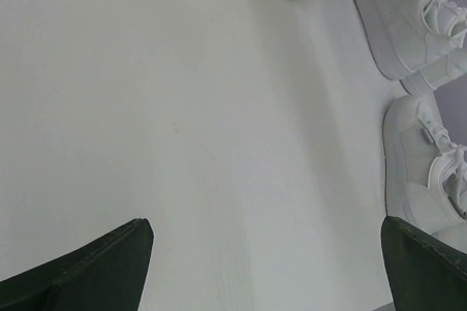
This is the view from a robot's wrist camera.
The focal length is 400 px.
Which side of the shoe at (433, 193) do I nudge, right or left, so it ends up closer to the middle of the image?

Right

Would the horizontal pixel coordinate of the centre be larger than that of the shoe?

No

